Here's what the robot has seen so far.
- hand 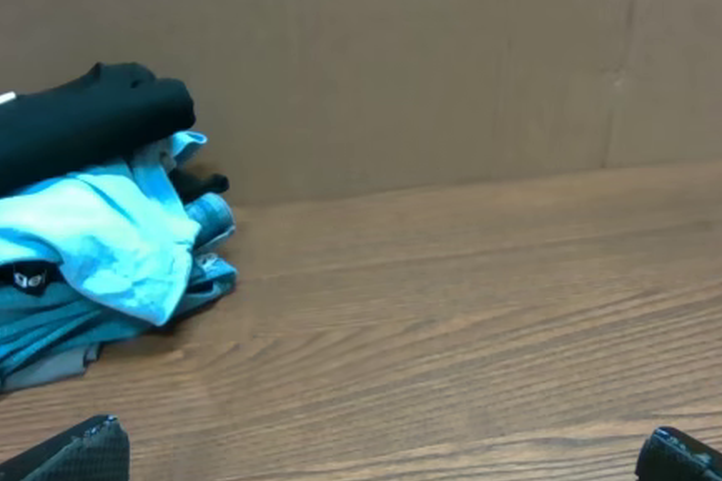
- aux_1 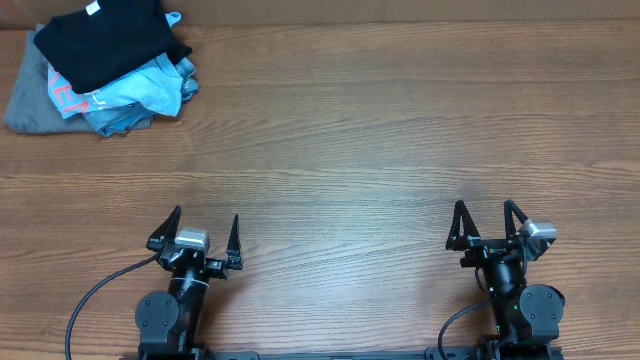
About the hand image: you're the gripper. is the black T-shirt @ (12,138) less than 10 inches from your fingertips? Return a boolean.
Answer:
False
